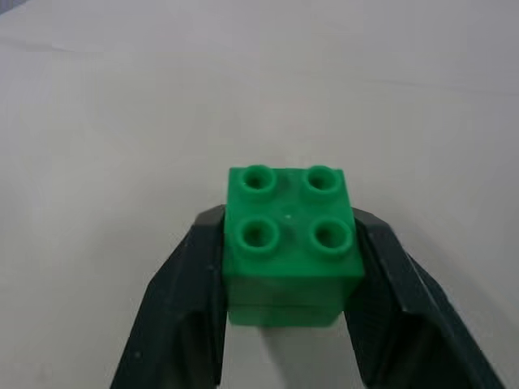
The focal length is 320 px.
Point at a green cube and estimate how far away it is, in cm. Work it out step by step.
Position in the image: (288, 244)
Opposite edges: (225, 246), (358, 246)
Span in the image = 358 - 225 = 133 px
Physical span ≈ 3.0 cm
Depth = focal length × physical span / span in the image = 320 × 3.0 / 133 = 7.2 cm
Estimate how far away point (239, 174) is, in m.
0.079
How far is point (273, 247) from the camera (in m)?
0.067
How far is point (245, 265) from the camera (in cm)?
6.8
